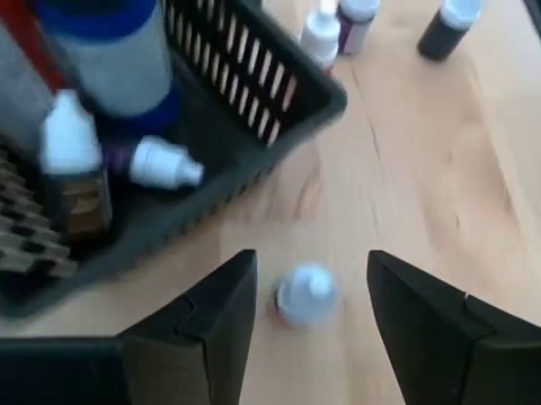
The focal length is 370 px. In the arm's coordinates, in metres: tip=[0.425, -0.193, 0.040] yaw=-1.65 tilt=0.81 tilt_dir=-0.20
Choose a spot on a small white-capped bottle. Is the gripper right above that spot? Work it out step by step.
Small white-capped bottle: pixel (303, 297)
Spot straight below the gripper: (303, 284)
Offset right in the image ≈ 0.000 m
Offset up in the image ≈ -0.004 m
Image right, in the arm's axes = (cos(yaw), sin(yaw)) = (cos(-1.65), sin(-1.65)) = (-0.079, -0.997)
Image up, in the arm's axes = (-sin(yaw), cos(yaw)) = (0.997, -0.079)
Move = offset right × image right + offset up × image up = 0.000 × (-0.079, -0.997) + (-0.004) × (0.997, -0.079) = (-0.004, 0.000) m
Goal = tip + move = (0.425, -0.193) + (-0.004, 0.000) = (0.421, -0.193) m
Distance to move = √((-0.004)² + 0.000²) = 0.004 m
Lined up (within 0.02 m)? 0.004 < 0.02, so yes
